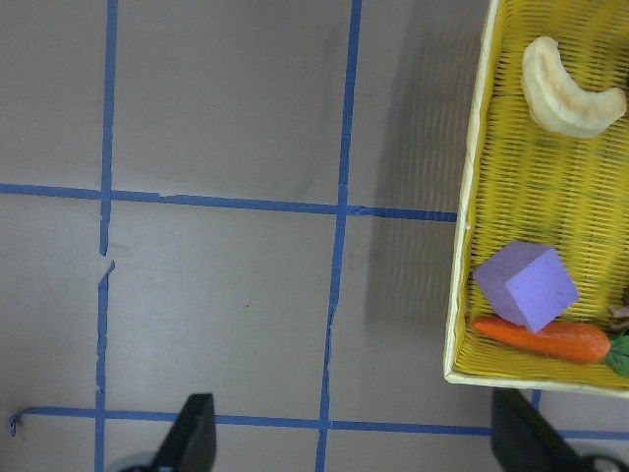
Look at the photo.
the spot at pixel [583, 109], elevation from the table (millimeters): 45
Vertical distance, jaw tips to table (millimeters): 325
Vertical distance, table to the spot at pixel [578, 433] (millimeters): 0
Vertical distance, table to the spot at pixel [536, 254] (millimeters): 66
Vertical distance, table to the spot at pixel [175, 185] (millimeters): 0
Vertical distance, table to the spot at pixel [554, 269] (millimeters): 72
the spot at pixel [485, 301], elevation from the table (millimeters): 17
